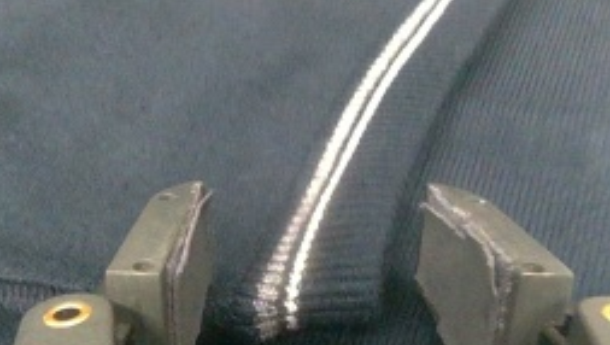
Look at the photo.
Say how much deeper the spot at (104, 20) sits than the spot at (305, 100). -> approx. 2.6 cm
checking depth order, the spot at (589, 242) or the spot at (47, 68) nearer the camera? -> the spot at (589, 242)
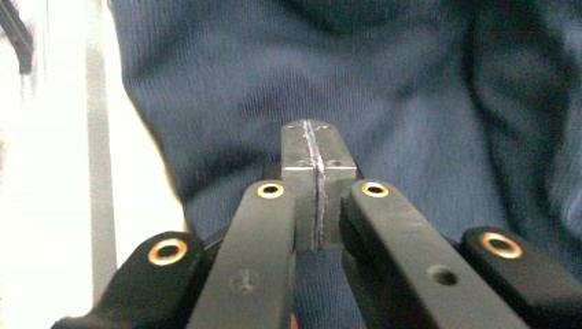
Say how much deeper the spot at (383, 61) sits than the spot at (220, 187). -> approx. 3.0 cm
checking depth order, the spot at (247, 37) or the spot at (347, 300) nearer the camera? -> the spot at (347, 300)
